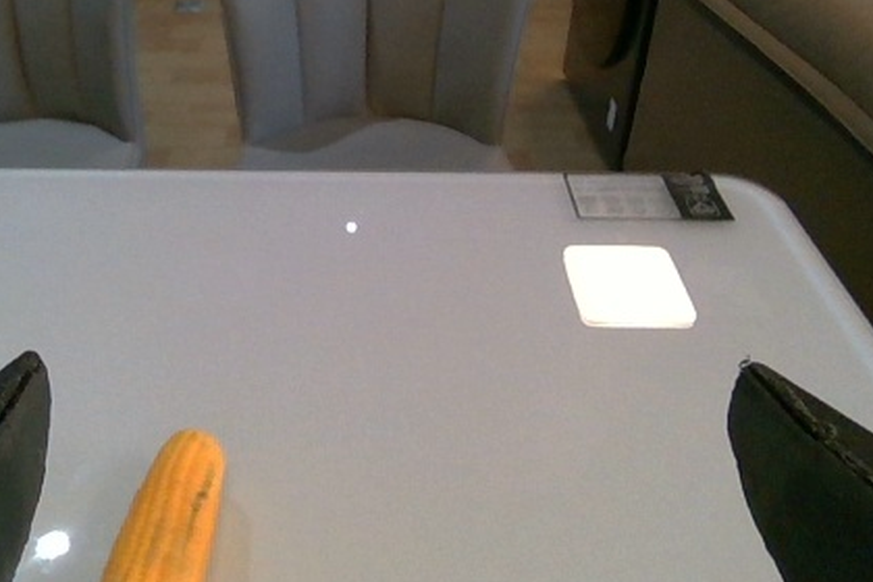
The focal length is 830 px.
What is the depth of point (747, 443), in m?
0.10
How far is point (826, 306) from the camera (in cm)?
64.2
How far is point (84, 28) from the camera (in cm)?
128.8
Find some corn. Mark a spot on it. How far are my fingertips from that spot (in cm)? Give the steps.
Where the fingertips would meet: pixel (385, 389), depth ≈ 10.0 cm
Corn: pixel (156, 570), depth ≈ 38.0 cm
Ahead = object depth − fingertip depth = 38.0 − 10.0 = 28.0 cm
Right of the fingertips ≈ -8.3 cm
Down from the fingertips ≈ 14.7 cm
Total distance = √(ahead² + right² + down²) = √(28.0² + (-8.3)² + 14.7²) = 32.7 cm
